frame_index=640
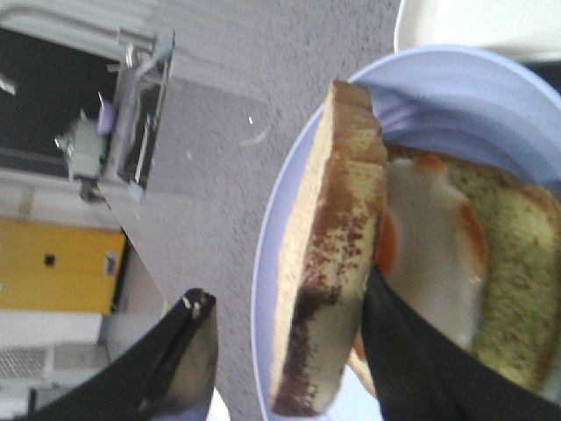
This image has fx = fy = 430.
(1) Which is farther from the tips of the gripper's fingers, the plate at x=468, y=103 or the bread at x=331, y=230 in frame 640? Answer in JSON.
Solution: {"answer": "plate"}
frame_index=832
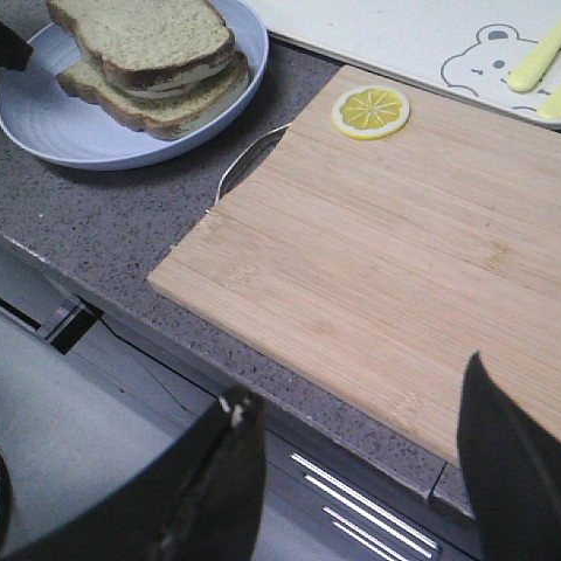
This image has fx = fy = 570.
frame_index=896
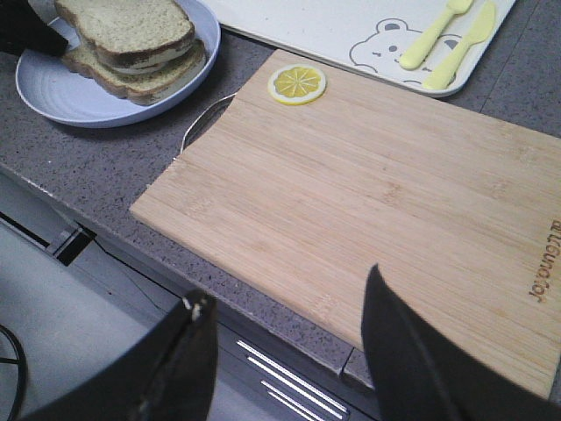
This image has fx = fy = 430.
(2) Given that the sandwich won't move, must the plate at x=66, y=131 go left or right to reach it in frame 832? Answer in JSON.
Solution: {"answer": "right"}
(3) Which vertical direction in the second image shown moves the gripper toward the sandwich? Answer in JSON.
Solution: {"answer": "up"}
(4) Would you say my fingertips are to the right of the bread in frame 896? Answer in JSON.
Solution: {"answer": true}
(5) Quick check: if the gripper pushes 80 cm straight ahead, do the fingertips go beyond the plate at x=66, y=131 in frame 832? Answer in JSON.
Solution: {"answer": true}
